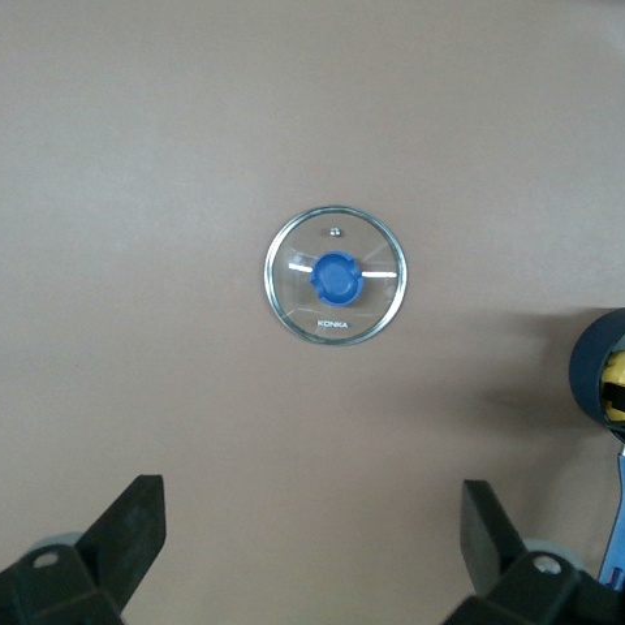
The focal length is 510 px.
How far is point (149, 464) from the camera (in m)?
0.642
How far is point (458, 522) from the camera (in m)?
0.671
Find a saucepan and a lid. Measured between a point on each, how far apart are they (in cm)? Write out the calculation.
Saucepan: pixel (590, 369), depth ≈ 59.8 cm
Lid: pixel (336, 275), depth ≈ 56.6 cm
Difference across the image ≈ 32.0 cm
Depth difference = 59.8 − 56.6 = 3.2 cm
Straight-line distance = √(difference across the image² + depth difference²) = √(32.0² + 3.2²) = 32.2 cm
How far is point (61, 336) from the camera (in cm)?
61.8
